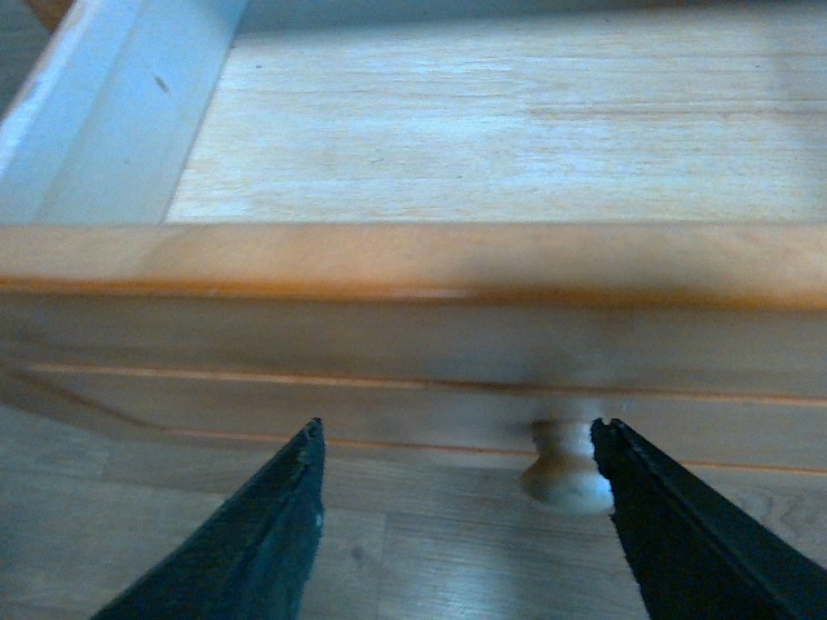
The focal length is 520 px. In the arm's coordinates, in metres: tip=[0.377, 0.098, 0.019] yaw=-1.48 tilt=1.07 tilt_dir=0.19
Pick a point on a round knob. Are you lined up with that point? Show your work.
Round knob: pixel (566, 470)
Going straight down, the gripper lands at: (495, 574)
Offset right in the picture ≈ 0.022 m
Offset up in the picture ≈ -0.004 m
Picture right, in the arm's axes = (cos(yaw), sin(yaw)) = (cos(-1.48), sin(-1.48)) = (0.091, -0.996)
Picture up, in the arm's axes = (-sin(yaw), cos(yaw)) = (0.996, 0.091)
Move = offset right × picture right + offset up × picture up = 0.022 × (0.091, -0.996) + (-0.004) × (0.996, 0.091) = (-0.002, -0.022) m
Target = tip + move = (0.377, 0.098) + (-0.002, -0.022) = (0.375, 0.076) m
Length of the move = √((-0.002)² + (-0.022)²) = 0.022 m
Lined up (within 0.02 m)? 0.022 ≥ 0.02, so no
